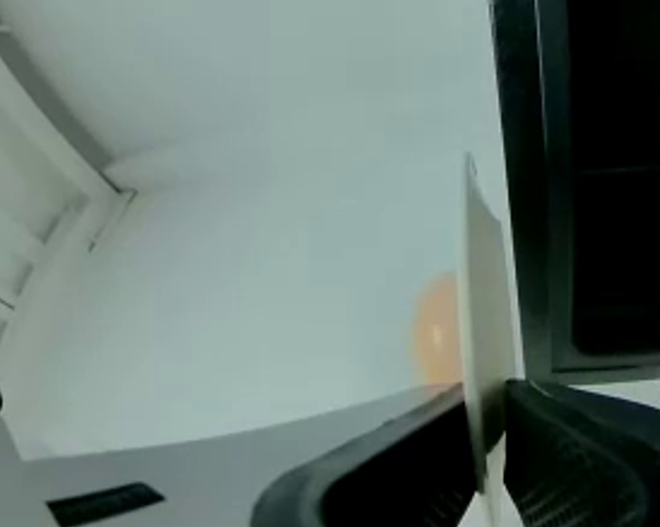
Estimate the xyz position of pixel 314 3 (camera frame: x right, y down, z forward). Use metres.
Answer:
(-0.083, -0.590, 0.765)

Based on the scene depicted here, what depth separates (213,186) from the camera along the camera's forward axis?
140.0 centimetres

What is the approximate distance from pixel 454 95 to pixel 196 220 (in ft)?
3.174

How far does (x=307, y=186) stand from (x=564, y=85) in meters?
1.048

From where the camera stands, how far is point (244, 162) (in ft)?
4.297

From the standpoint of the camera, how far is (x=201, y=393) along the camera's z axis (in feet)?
3.102

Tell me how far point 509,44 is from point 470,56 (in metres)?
0.732

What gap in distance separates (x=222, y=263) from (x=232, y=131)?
1.360 feet

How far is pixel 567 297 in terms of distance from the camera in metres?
0.182

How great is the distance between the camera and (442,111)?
2.844ft

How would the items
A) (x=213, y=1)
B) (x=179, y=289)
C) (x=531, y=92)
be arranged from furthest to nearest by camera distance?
1. (x=179, y=289)
2. (x=213, y=1)
3. (x=531, y=92)

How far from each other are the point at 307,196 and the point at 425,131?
1.312 ft

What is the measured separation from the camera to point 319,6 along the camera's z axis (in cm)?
76.4

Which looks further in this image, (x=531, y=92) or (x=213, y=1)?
(x=213, y=1)

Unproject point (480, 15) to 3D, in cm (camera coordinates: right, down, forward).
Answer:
(27.9, -53.5, 62.7)

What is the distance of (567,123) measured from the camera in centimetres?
13.2

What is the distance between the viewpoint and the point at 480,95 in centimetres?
78.2

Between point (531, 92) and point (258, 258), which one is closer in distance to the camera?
point (531, 92)

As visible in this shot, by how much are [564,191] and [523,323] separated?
0.311ft

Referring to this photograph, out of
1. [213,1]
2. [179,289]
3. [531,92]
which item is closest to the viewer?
[531,92]

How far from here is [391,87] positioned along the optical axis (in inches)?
34.20

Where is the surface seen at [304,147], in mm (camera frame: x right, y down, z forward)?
(-91, -353, 1158)

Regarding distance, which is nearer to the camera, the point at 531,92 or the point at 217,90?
the point at 531,92
